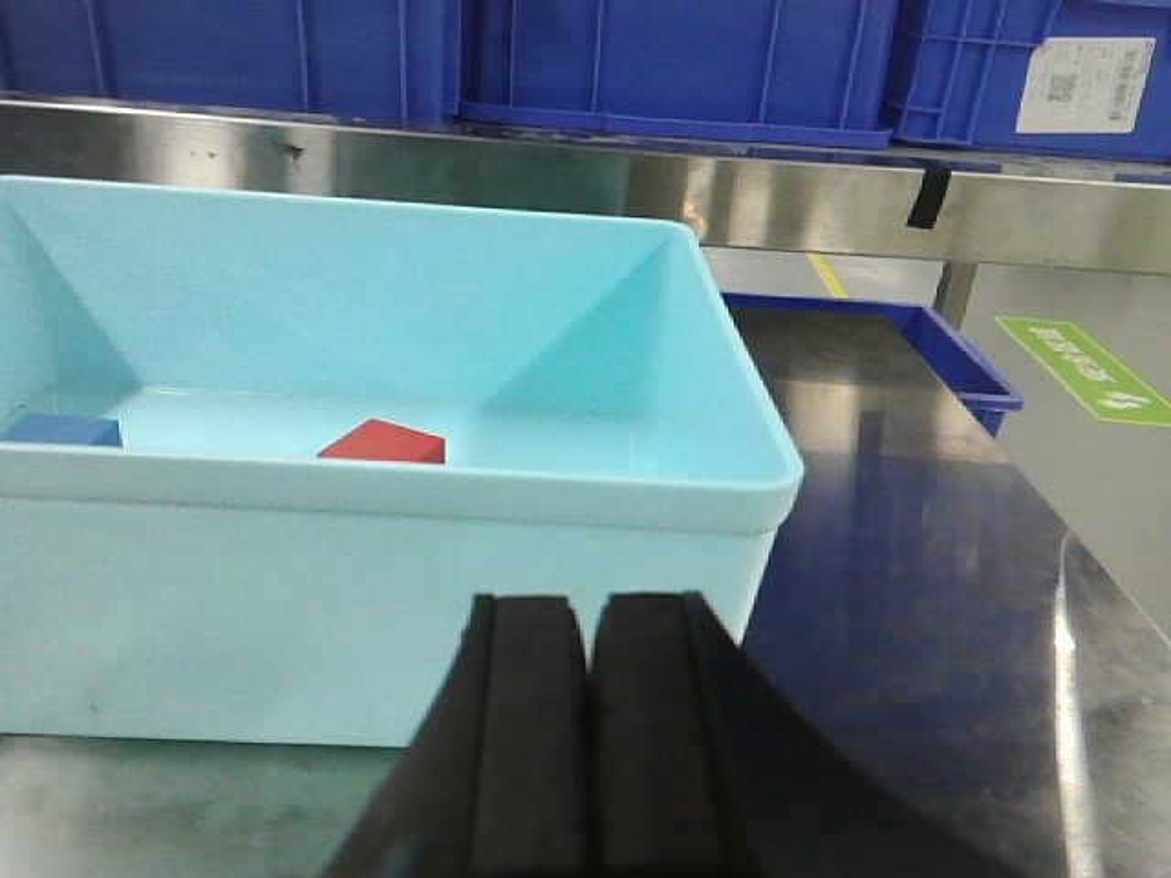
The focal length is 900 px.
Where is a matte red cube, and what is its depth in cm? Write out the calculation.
Pixel: (383, 441)
Opposite edges: (340, 438), (446, 443)
Apparent size = √((446 - 340)² + (443 - 438)²) = 106 px
True size ≈ 3.9 cm
Distance from the camera = focal length · true size / apparent size = 900 · 3.9 / 106 = 33.1 cm
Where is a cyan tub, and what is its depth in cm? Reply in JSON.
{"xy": [549, 487], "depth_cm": 22.1}
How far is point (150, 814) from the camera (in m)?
0.24
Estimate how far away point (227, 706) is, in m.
0.25
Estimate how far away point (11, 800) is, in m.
0.24
